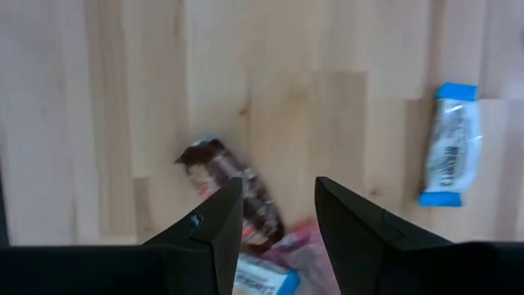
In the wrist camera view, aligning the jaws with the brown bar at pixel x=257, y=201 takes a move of 0.013 meters to the left and 0.053 meters down.
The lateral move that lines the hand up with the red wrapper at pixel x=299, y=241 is 0.020 meters to the right.
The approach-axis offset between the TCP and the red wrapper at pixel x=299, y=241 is 0.075 meters.
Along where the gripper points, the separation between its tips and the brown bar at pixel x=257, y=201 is 0.075 meters.
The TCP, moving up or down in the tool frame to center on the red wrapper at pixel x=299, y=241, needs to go 0.089 meters down.
